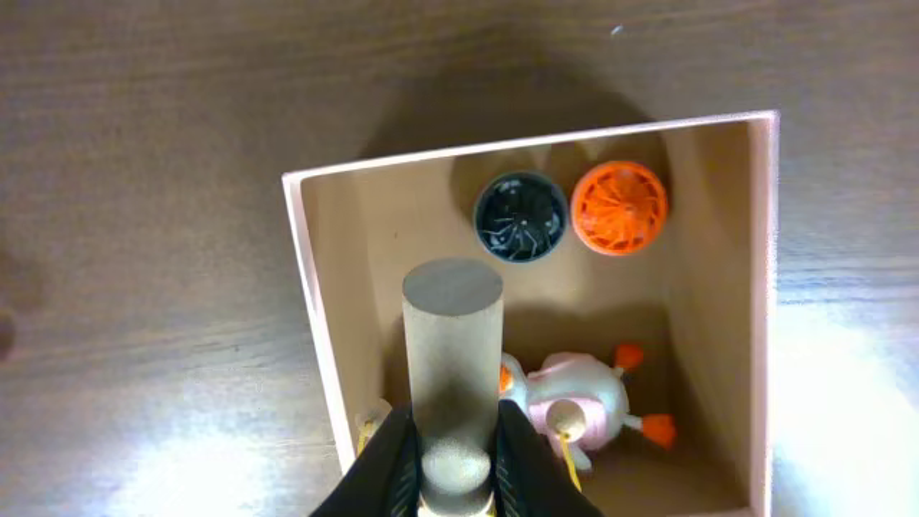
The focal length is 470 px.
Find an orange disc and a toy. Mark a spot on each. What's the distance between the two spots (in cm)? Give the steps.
Orange disc: at (621, 194), depth ≈ 25.4 cm
Toy: at (569, 395), depth ≈ 25.9 cm
Gap across the image ≈ 11.4 cm
Depth gap = 25.9 − 25.4 = 0.5 cm
Straight-line distance = √(gap across the image² + depth gap²) = √(11.4² + 0.5²) = 11.4 cm
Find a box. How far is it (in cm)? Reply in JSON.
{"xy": [678, 299], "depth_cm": 28.6}
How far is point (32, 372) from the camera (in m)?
0.315
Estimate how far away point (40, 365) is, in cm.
31.3
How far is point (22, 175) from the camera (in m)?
0.286
